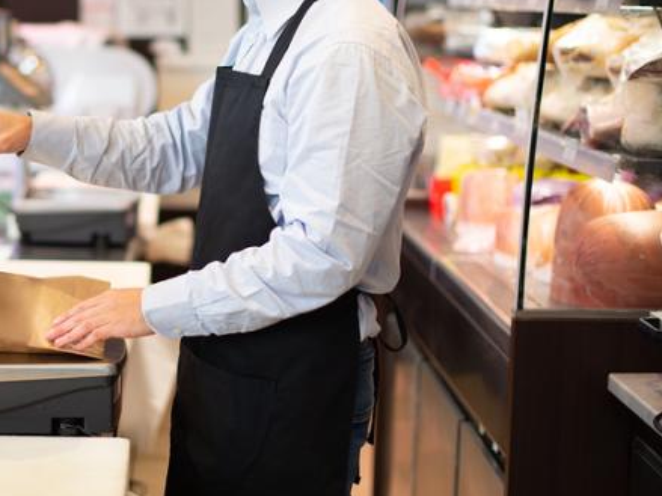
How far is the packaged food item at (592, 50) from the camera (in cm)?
292.2
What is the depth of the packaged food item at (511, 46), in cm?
358.8
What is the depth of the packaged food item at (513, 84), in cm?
344.5
